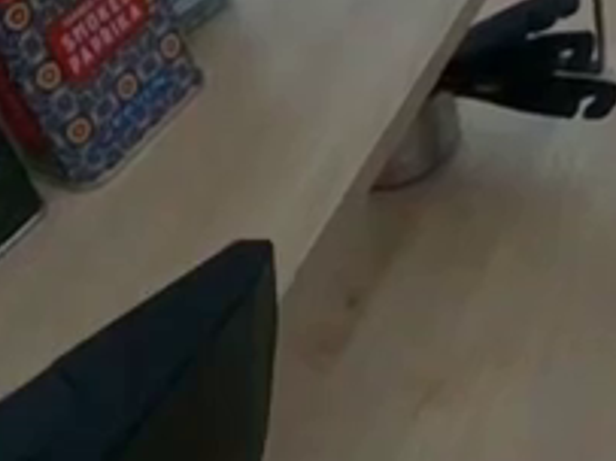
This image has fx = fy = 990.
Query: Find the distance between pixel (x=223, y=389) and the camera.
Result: Pixel (x=223, y=389) sits about 8.6 cm away.
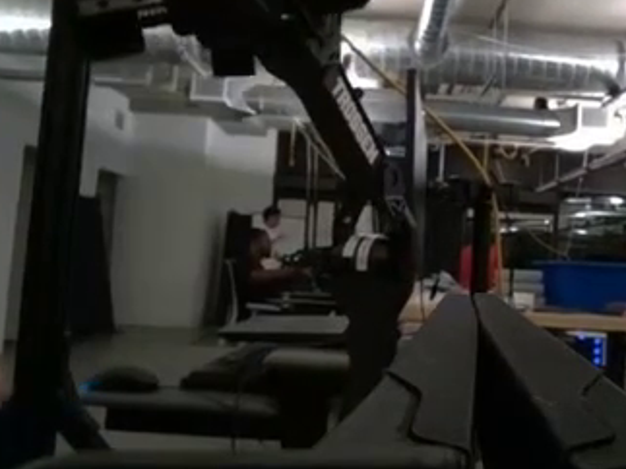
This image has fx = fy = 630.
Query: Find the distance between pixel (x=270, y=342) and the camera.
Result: Pixel (x=270, y=342) sits about 127.7 cm away.
